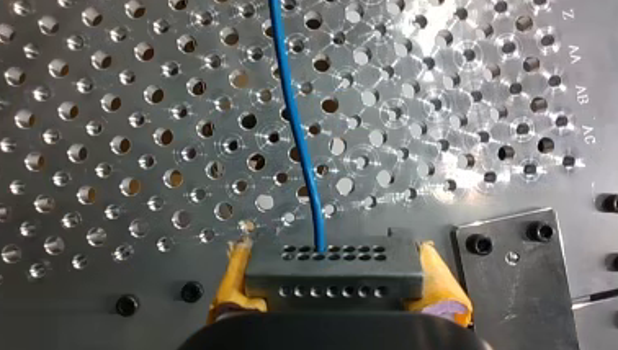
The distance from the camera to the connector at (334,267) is 4.3 inches.
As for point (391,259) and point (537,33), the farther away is point (537,33).
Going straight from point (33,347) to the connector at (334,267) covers 7.7 inches.
